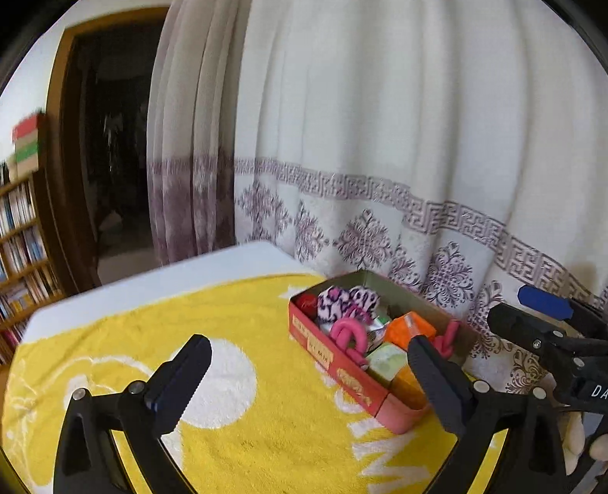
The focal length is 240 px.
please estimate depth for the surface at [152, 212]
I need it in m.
0.715 metres
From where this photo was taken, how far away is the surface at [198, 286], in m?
0.466 metres
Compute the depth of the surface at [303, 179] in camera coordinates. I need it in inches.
18.7 inches
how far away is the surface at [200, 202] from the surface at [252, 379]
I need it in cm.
57.9 centimetres
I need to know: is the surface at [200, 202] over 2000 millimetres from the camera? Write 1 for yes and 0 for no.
0
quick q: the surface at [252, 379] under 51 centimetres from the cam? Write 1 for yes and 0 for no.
1
